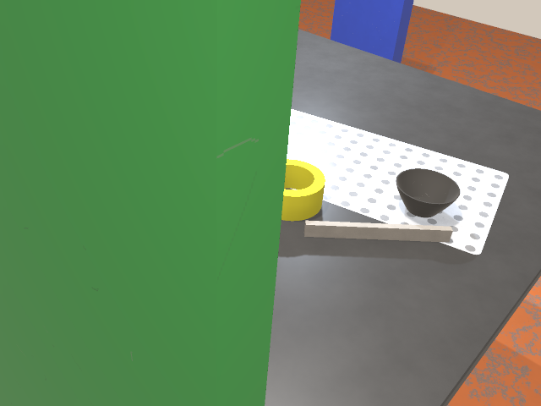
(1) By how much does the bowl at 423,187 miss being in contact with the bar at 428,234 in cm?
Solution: 3
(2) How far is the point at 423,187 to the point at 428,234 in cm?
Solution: 13
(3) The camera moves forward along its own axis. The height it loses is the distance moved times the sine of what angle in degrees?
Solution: 36
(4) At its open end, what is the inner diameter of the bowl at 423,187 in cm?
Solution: 10
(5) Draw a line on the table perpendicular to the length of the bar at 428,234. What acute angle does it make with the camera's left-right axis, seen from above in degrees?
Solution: 87
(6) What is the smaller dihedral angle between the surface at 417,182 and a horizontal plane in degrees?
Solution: 60
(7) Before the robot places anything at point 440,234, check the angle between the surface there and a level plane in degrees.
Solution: 88
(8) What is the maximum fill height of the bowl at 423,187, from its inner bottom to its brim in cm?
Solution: 4
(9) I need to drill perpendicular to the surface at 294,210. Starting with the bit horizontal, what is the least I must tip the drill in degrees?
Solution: 0
